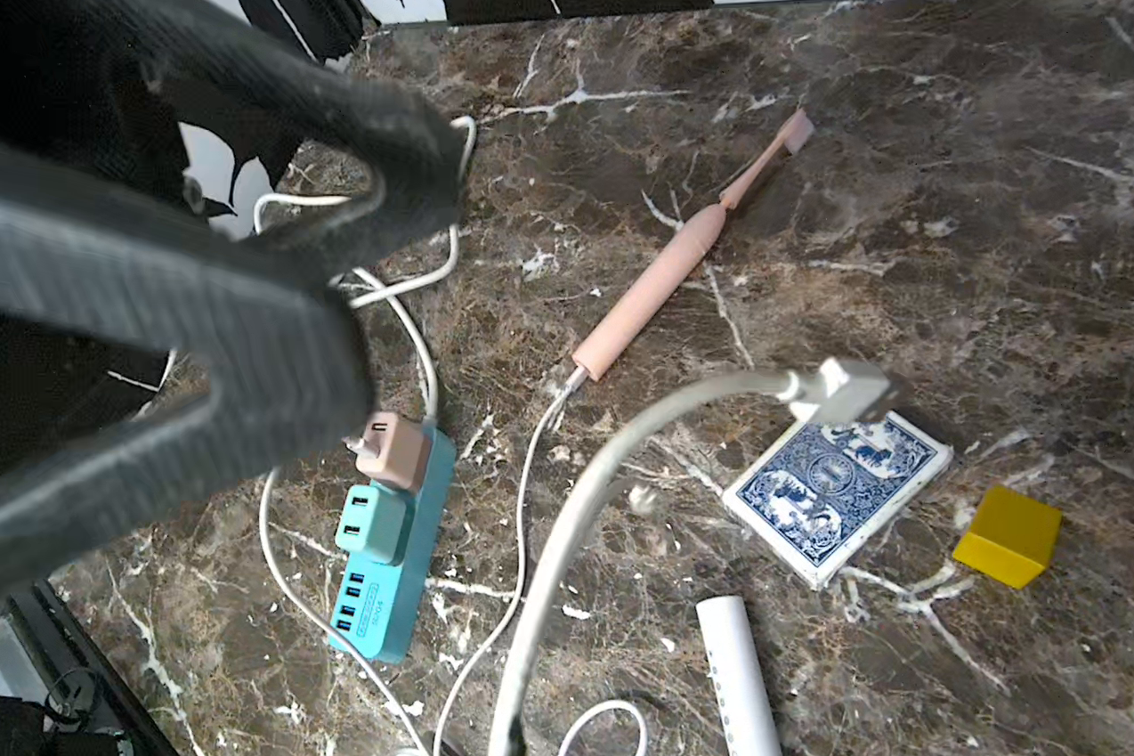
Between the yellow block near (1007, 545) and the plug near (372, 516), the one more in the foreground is the yellow block.
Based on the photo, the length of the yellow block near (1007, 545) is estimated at 42 mm.
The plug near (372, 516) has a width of 42 mm.
